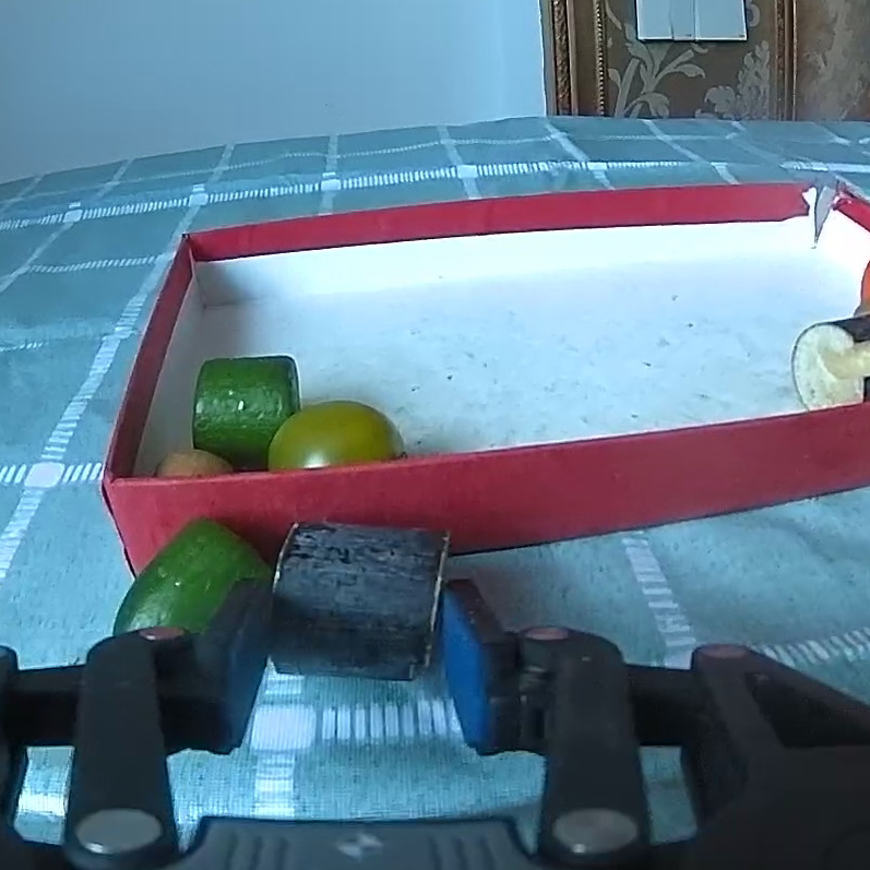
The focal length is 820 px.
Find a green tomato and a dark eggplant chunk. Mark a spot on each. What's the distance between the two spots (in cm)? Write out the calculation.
Green tomato: pixel (334, 438), depth ≈ 20.1 cm
Dark eggplant chunk: pixel (358, 616), depth ≈ 14.6 cm
Gap in the image plane ≈ 3.1 cm
Depth gap = 20.1 - 14.6 = 5.5 cm
Distance = √(gap in the image plane² + depth gap²) = √(3.1² + 5.5²) = 6.3 cm
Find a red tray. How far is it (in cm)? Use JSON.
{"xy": [602, 490], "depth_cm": 19.4}
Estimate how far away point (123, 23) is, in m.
0.775
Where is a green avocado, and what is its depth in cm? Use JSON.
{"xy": [187, 588], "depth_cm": 16.7}
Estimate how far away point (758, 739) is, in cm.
7.1
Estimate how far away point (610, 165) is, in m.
0.518
